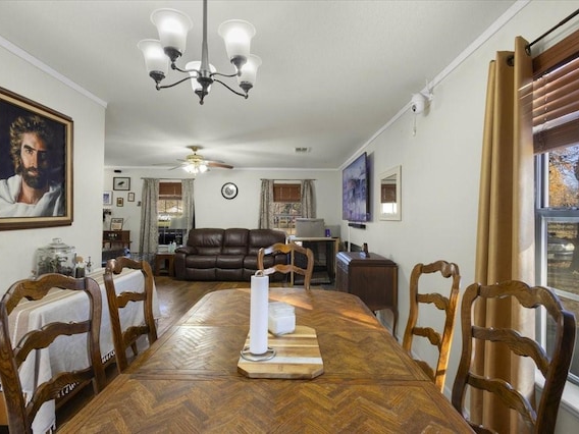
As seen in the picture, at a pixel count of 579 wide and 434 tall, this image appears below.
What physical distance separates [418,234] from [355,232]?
8.45 feet

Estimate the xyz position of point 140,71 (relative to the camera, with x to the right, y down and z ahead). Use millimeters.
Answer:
(-1179, -1147, 2359)

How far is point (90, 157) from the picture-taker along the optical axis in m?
2.85

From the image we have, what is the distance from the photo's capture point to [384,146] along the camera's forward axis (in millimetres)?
3692

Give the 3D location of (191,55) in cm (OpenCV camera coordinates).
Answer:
(-69, -113, 209)

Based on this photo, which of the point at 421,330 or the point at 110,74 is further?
the point at 110,74

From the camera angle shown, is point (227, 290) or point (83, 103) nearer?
point (227, 290)

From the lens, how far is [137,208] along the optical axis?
6998mm

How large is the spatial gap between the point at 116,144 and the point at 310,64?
3854mm

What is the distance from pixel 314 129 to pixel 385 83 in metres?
1.49

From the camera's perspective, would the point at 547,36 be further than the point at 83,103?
No

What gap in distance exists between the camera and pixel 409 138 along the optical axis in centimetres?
296

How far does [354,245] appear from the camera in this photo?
538 centimetres

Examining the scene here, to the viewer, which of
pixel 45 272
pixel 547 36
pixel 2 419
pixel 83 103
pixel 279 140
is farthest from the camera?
pixel 279 140

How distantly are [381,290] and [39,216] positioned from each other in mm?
3119

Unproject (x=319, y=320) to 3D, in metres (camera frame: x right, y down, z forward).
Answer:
(0.15, 0.53, 1.53)

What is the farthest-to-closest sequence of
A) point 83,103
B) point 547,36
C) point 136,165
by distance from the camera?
point 136,165 → point 83,103 → point 547,36

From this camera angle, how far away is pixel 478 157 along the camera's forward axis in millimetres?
1880

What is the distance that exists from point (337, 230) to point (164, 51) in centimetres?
600

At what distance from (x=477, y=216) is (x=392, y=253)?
64.2 inches

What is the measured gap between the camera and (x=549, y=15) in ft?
4.56

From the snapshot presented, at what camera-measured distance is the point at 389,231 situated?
3.50 meters

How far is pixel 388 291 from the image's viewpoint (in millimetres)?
3191
